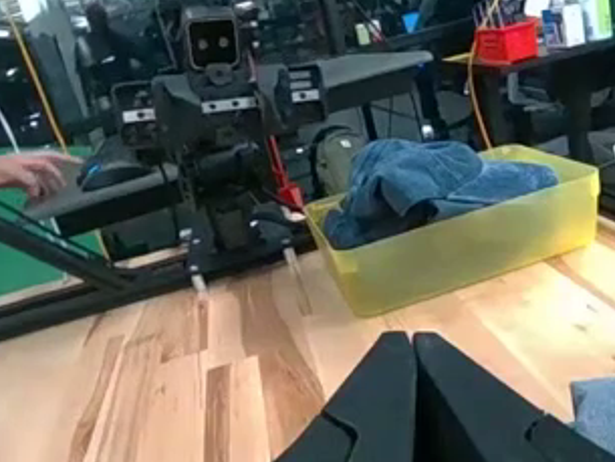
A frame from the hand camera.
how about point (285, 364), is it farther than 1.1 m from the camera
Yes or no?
No.
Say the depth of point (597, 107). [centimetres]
328.3
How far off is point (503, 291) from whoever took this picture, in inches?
21.4
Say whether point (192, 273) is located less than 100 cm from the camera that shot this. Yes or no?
Yes.
